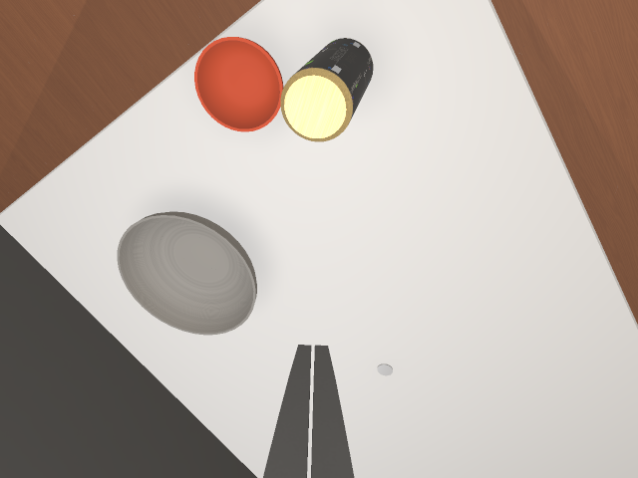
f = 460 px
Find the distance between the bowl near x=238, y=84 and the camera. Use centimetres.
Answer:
The camera is 46.6 centimetres from the bowl near x=238, y=84.
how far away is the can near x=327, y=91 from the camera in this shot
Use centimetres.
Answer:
32.0 centimetres, roughly.
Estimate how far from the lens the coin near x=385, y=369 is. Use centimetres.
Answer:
About 63.6 centimetres from the camera.
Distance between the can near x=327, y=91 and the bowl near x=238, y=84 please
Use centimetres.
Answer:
Approximately 17.8 centimetres.
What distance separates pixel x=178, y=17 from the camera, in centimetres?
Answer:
Approximately 110.2 centimetres.
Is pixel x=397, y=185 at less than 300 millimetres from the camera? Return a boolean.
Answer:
false
